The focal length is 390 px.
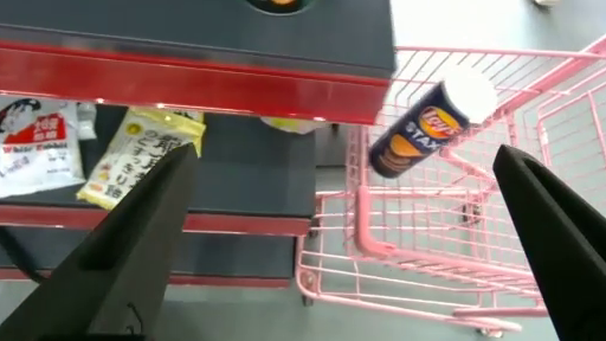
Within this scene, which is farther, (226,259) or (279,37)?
(226,259)

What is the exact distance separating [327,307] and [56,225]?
71.5cm

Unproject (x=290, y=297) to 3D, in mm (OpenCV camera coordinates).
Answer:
(-34, 359, 1092)

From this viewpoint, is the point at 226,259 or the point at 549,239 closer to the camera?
the point at 549,239

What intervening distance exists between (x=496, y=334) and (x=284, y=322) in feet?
1.99

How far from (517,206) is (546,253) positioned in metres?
0.02

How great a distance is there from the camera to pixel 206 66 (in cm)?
27.0

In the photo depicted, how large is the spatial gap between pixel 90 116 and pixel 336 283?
760mm

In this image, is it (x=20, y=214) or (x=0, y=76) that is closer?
(x=0, y=76)

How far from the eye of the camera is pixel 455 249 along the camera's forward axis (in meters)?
1.21

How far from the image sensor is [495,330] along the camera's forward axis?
3.532 ft

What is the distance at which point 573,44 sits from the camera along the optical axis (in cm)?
163.9

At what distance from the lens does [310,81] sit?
0.28 metres

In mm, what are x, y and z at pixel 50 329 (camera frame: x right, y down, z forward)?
(-40, 25, 63)

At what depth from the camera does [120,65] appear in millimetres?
264

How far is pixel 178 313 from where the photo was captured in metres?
1.04

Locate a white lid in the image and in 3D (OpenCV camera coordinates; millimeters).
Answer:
[471, 94], at (189, -85, 429)

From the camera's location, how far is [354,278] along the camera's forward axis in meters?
1.11
